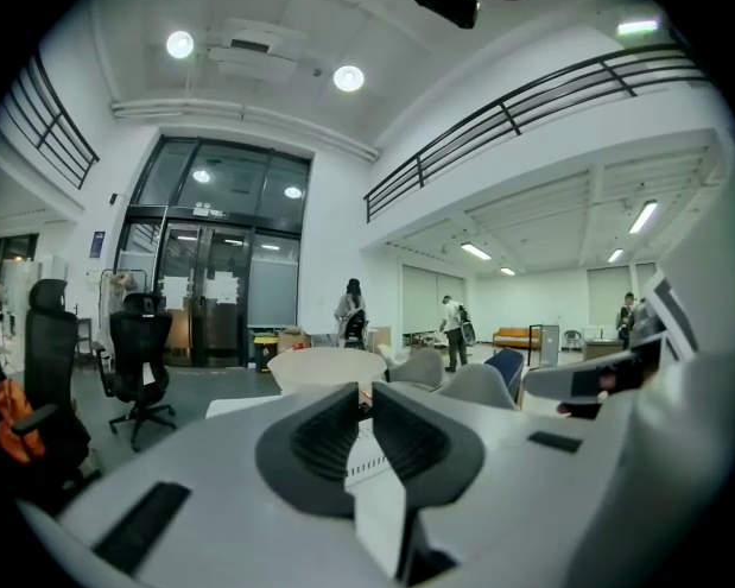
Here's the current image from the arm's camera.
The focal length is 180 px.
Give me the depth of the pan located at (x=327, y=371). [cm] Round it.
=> approximately 50 centimetres
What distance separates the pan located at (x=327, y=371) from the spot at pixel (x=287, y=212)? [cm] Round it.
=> approximately 349 centimetres
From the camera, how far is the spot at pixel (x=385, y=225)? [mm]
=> approximately 2852 millimetres
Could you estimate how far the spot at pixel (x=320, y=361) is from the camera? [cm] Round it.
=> approximately 51 centimetres
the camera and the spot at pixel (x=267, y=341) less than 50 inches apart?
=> no
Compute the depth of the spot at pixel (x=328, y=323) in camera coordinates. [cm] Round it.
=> approximately 313 centimetres
